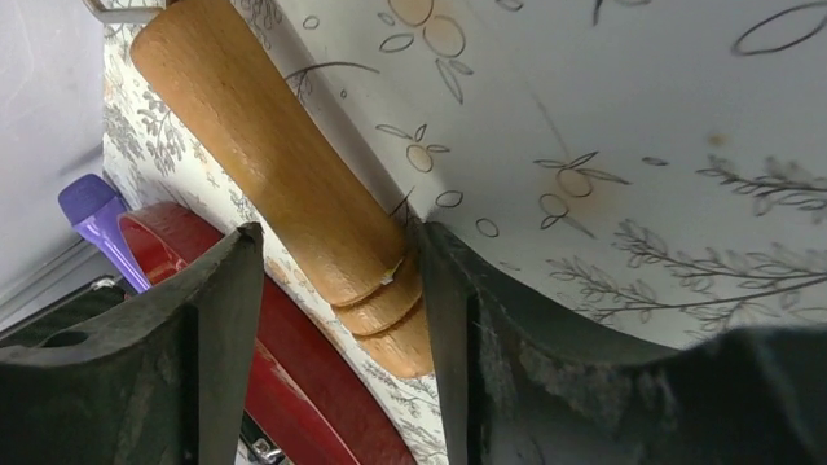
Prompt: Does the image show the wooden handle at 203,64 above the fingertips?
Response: Yes

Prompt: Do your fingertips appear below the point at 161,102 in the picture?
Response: Yes

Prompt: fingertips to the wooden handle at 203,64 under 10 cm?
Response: Yes

